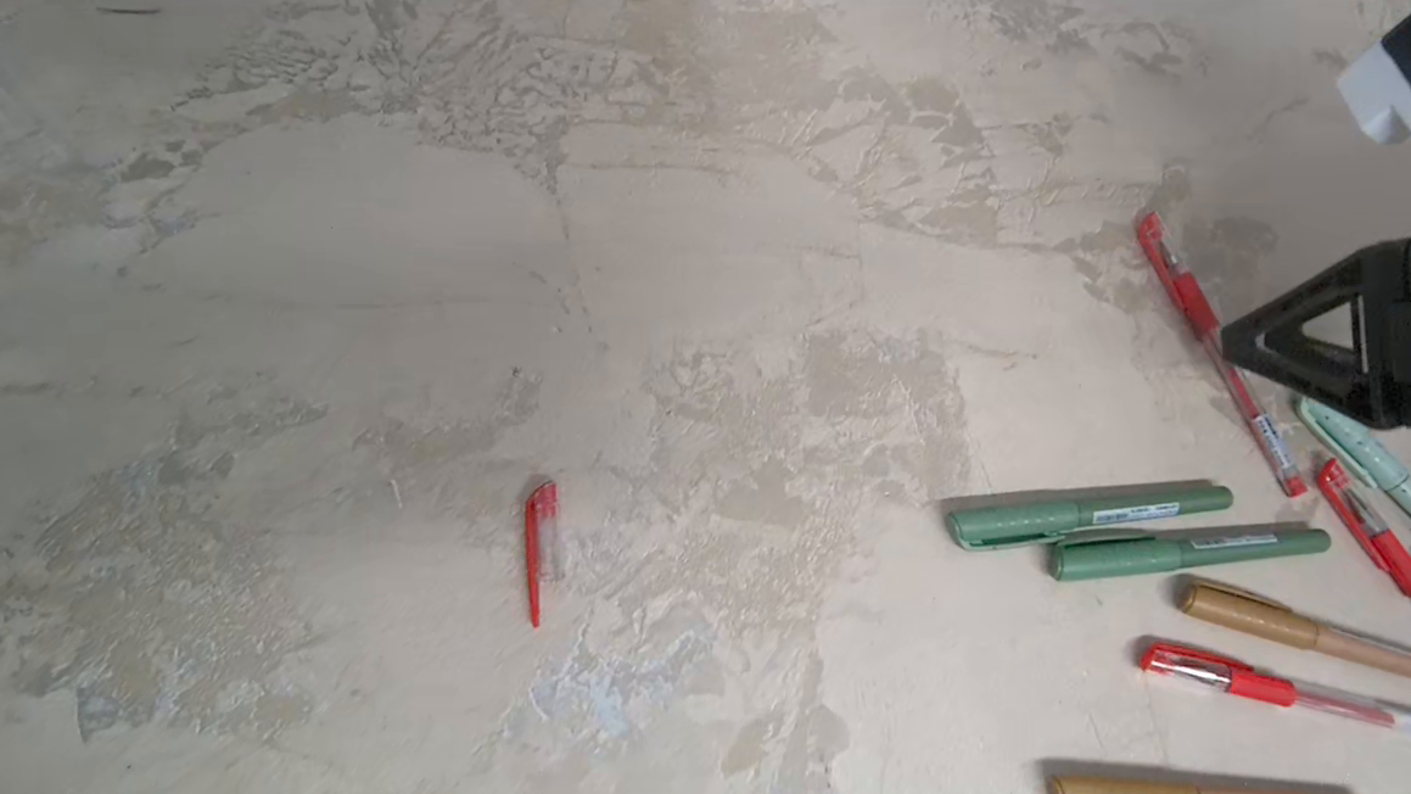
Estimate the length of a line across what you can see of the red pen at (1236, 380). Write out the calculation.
Actual span ≈ 15.1 cm
Opposite edges: (1141, 216), (1303, 494)
Span in pixels = sqrt((1303 - 1141)^2 + (494 - 216)^2) = 322 px
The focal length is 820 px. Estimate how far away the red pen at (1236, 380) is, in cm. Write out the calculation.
Depth = focal length * actual span / span in pixels = 820 * 15.1 / 322 = 38.5 cm
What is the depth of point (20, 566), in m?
0.288
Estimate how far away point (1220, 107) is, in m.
0.482
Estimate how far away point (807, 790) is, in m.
0.303
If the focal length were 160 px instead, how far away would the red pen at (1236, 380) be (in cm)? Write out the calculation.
Depth = focal length * actual span / span in pixels = 160 * 15.1 / 322 = 7.5 cm
